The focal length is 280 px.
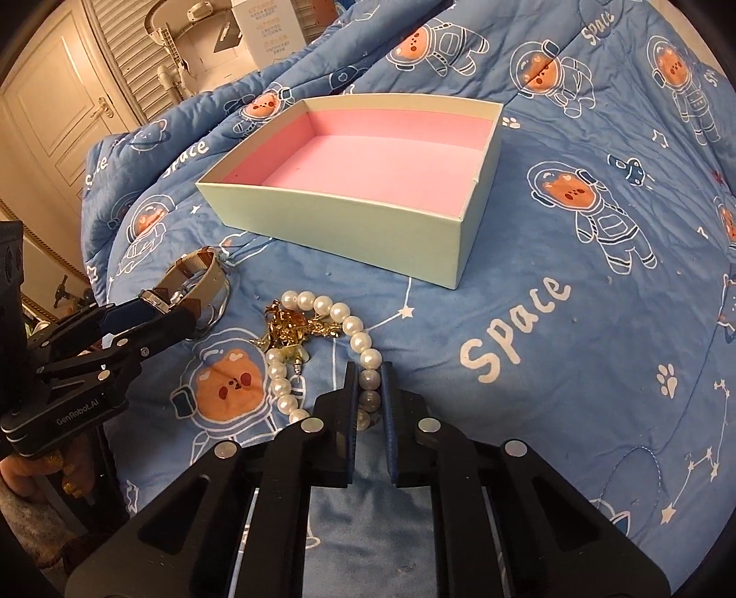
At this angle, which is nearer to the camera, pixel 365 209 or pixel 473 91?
pixel 365 209

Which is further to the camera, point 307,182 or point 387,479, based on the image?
point 307,182

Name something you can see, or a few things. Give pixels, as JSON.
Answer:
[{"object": "cream door", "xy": [50, 111]}, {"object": "pearl bracelet", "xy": [322, 349]}]

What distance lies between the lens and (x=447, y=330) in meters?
0.132

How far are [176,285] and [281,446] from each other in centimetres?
16.4

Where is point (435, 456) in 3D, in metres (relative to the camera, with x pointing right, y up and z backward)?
(0.019, -0.045, -0.068)

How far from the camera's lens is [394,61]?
236 millimetres

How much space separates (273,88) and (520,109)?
294mm

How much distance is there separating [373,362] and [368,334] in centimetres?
1.5

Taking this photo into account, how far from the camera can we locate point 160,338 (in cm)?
12.2

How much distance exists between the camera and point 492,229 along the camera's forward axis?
0.159 m

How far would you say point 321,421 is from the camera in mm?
81

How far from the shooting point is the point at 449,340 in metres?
0.130

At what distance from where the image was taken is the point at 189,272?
178 mm

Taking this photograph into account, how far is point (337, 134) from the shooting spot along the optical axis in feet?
0.865

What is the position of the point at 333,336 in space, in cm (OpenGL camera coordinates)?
(-1.7, -2.0, -14.2)

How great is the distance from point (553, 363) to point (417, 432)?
3.15 inches

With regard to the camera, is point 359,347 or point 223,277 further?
point 223,277
